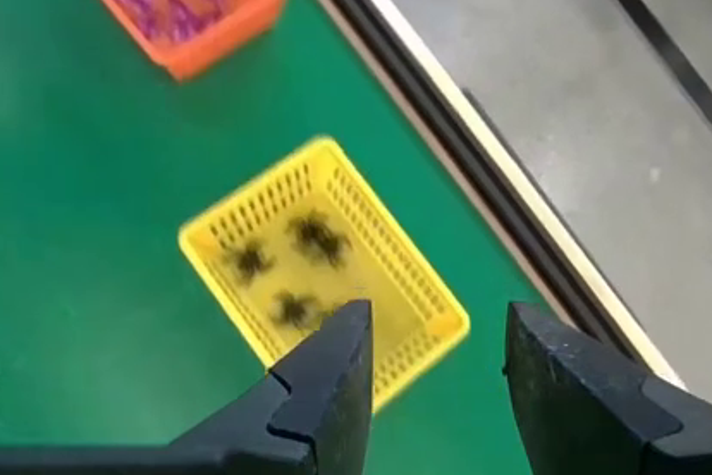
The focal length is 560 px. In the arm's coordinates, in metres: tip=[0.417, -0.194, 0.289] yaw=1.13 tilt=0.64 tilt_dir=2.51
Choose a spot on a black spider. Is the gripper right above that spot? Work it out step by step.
Black spider: pixel (248, 259)
Spot straight below the gripper: (356, 378)
Error right in the image ~ -0.075 m
Error up in the image ~ 0.077 m
Image right, in the arm's axes = (cos(yaw), sin(yaw)) = (cos(1.13), sin(1.13)) = (0.427, 0.904)
Image up, in the arm's axes = (-sin(yaw), cos(yaw)) = (-0.904, 0.427)
Move = error right * image right + error up * image up = -0.075 * (0.427, 0.904) + 0.077 * (-0.904, 0.427) = (-0.102, -0.035) m
Target = tip + move = (0.417, -0.194) + (-0.102, -0.035) = (0.315, -0.229) m
Length of the move = sqrt((-0.102)**2 + (-0.035)**2) = 0.108 m
Lined up (within 0.02 m)? 0.108 >= 0.02, so no
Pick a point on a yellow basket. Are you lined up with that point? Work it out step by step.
Yellow basket: pixel (312, 191)
Spot straight below the gripper: (356, 378)
Error right in the image ~ -0.035 m
Error up in the image ~ 0.127 m
Image right, in the arm's axes = (cos(yaw), sin(yaw)) = (cos(1.13), sin(1.13)) = (0.427, 0.904)
Image up, in the arm's axes = (-sin(yaw), cos(yaw)) = (-0.904, 0.427)
Move = error right * image right + error up * image up = -0.035 * (0.427, 0.904) + 0.127 * (-0.904, 0.427) = (-0.130, 0.023) m
Target = tip + move = (0.417, -0.194) + (-0.130, 0.023) = (0.287, -0.171) m
Length of the move = sqrt((-0.130)**2 + 0.023**2) = 0.132 m
Lined up (within 0.02 m)? 0.132 >= 0.02, so no
